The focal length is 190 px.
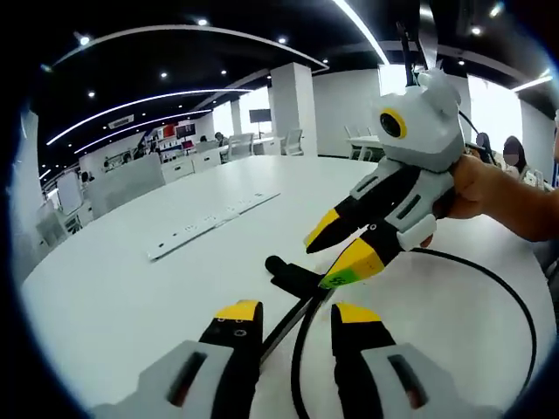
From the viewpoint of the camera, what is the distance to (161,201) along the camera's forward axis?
0.46 metres

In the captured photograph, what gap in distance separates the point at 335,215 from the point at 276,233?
0.389ft

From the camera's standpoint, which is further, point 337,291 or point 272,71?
point 272,71

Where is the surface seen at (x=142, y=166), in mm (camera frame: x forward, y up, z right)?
(635, 229, -712)

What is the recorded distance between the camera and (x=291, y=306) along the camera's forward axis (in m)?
0.15

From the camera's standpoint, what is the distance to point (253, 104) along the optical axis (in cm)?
522.9

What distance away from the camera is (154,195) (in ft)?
1.72

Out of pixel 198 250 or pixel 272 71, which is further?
pixel 272 71

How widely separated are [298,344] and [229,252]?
151 mm

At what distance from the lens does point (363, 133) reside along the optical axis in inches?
168.01

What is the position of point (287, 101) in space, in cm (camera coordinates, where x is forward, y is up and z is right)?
(379.0, 268.7, -10.9)

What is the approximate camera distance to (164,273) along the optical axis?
18.7 cm

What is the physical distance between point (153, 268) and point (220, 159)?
236.2 centimetres

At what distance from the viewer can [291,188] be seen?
42.2 centimetres

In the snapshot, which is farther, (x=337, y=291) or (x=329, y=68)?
(x=329, y=68)

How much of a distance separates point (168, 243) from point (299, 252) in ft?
0.69

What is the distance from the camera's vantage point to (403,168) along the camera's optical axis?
14.1 centimetres

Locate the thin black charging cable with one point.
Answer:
(306, 326)
